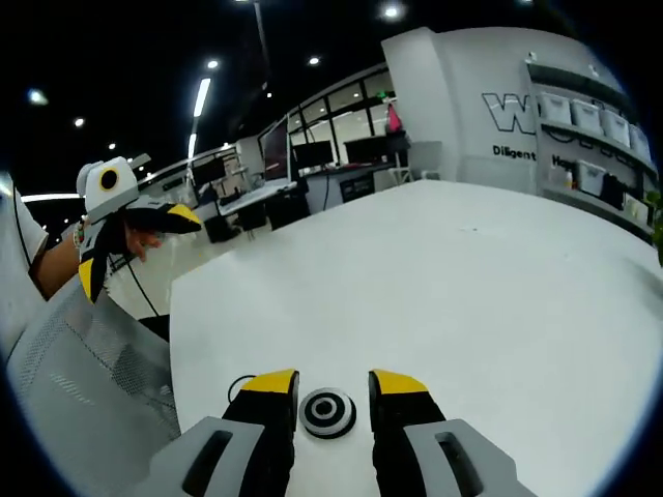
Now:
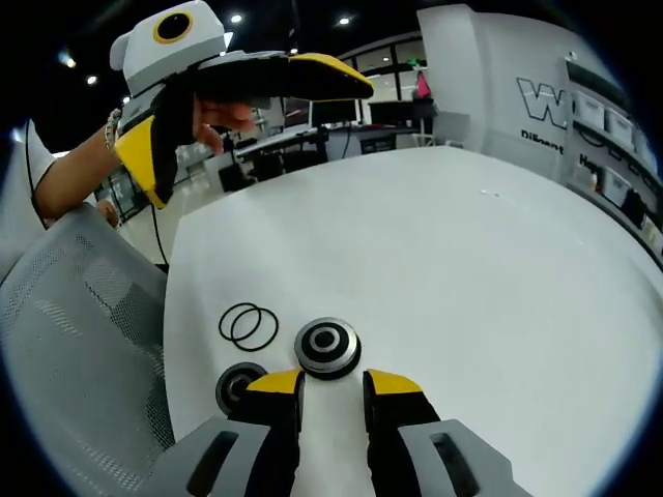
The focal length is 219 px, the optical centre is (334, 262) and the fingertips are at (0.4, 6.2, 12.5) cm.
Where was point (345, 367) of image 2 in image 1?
[343, 429]
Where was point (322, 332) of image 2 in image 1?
[322, 403]
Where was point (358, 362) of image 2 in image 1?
[355, 423]
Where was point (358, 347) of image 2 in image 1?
[354, 410]
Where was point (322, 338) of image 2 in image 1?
[322, 407]
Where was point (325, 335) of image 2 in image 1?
[324, 405]
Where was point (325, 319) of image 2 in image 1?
[323, 390]
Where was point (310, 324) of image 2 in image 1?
[311, 394]
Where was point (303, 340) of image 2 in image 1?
[305, 409]
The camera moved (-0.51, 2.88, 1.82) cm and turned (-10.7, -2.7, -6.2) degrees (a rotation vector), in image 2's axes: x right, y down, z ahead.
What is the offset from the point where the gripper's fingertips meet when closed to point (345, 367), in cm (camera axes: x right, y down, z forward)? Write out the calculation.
In image 1: (343, 429)
Lens distortion: too large to triangulate
Estimated depth: about 12.5 cm
Right of the camera: about 0.7 cm
Down from the camera: about 6.5 cm
From the fingertips = (right, down, depth) - fingertips = (0.7, 6.5, 12.5) - (0.4, 6.2, 12.5) = (0.3, 0.3, 0.0) cm
Would closing now pinch that exact spot? yes
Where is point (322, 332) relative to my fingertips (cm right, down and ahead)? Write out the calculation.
In image 1: (322, 403)
Lens distortion: too large to triangulate
Estimated depth: about 14.0 cm
Right of the camera: about -0.8 cm
Down from the camera: about 4.7 cm
From the fingertips = (right, down, depth) - fingertips = (-0.8, 4.7, 14.0) - (0.4, 6.2, 12.5) = (-1.2, -1.5, 1.5) cm
Would closing now pinch that exact spot? maybe
